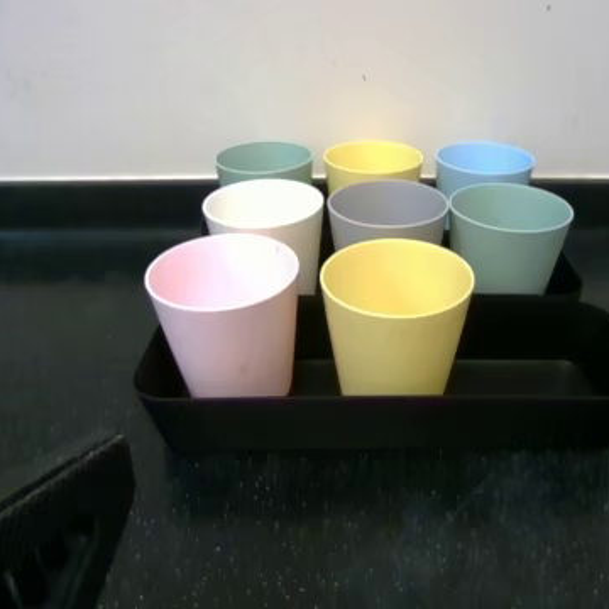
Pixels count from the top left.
Should I tell a person facing the camera to turn to their right from the pink cup at pixel [224, 278] to find the yellow cup at pixel [396, 281]?
A. no
B. yes
A
To give the yellow cup at pixel [396, 281] more sideways clearance from the pink cup at pixel [224, 278], which way should the yellow cup at pixel [396, 281] be slid in the image, right or left?
A. left
B. right
B
